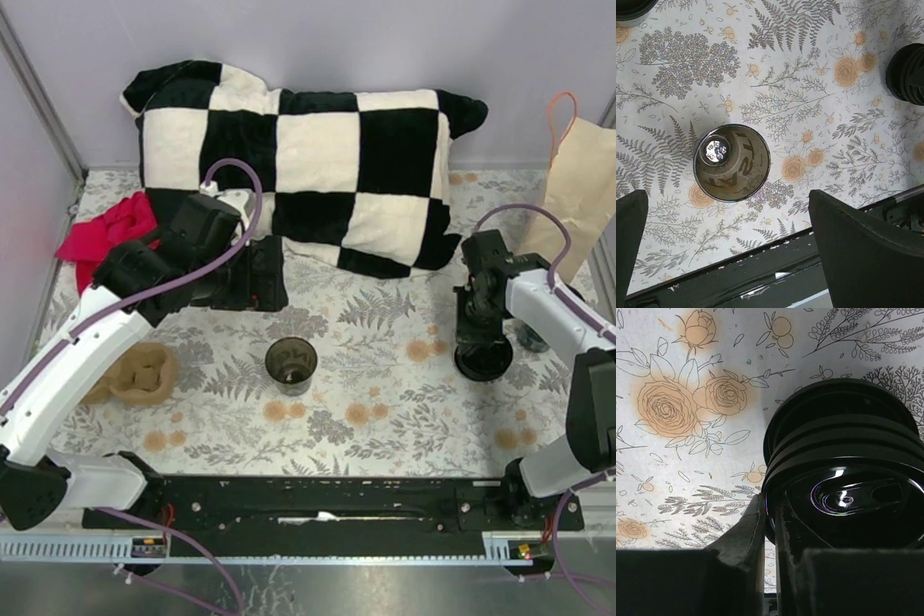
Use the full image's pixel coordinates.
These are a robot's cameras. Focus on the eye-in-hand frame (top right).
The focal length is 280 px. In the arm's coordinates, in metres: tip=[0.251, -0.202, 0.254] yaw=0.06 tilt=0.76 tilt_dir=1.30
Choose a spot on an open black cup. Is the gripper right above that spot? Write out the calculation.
Open black cup: pixel (731, 162)
Where the gripper would land: (679, 142)
Gap right in the picture ≈ 0.070 m
Gap up in the picture ≈ -0.029 m
Picture right, in the arm's axes = (cos(yaw), sin(yaw)) = (cos(0.06), sin(0.06)) = (0.998, 0.060)
Picture up, in the arm's axes = (-sin(yaw), cos(yaw)) = (-0.060, 0.998)
Move = gap right · picture right + gap up · picture up = 0.070 · (0.998, 0.060) + (-0.029) · (-0.060, 0.998) = (0.072, -0.025) m
Target = tip + move = (0.251, -0.202) + (0.072, -0.025) = (0.323, -0.227) m
Length of the move = √(0.072² + (-0.025)²) = 0.076 m
Lined up (within 0.02 m)? 0.076 ≥ 0.02, so no
